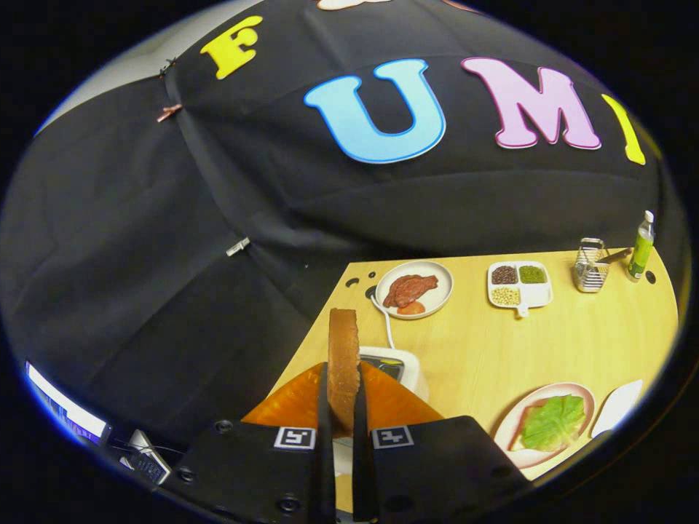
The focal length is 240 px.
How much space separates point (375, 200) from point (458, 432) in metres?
0.691

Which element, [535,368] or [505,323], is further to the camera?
[505,323]

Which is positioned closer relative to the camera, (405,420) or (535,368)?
(405,420)

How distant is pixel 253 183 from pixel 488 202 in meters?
0.770

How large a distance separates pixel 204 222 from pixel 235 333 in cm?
45.7

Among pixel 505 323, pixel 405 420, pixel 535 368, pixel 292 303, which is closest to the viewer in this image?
pixel 405 420

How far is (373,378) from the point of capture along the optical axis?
0.384 ft

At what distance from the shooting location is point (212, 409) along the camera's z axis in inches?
22.57

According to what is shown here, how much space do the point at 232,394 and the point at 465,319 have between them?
2.657ft

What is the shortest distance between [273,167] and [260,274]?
17.85 inches

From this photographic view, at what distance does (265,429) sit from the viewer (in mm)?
62

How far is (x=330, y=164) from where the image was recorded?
64.9cm

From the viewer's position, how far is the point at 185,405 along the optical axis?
1.648ft

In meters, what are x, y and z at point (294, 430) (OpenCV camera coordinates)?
(-0.020, 0.070, 0.064)

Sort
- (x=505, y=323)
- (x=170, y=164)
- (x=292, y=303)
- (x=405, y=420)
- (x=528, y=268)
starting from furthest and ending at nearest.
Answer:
(x=292, y=303) > (x=170, y=164) > (x=528, y=268) > (x=505, y=323) > (x=405, y=420)

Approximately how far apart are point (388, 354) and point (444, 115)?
597 millimetres

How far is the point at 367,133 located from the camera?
0.544 metres

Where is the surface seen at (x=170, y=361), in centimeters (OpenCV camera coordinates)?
(-55.4, 34.6, 52.1)

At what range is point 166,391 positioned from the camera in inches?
18.47

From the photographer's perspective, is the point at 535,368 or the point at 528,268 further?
the point at 528,268

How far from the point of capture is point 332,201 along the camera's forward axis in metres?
0.740

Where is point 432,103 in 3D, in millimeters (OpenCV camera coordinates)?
(201, -440, 425)

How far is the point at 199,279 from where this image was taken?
0.667 m
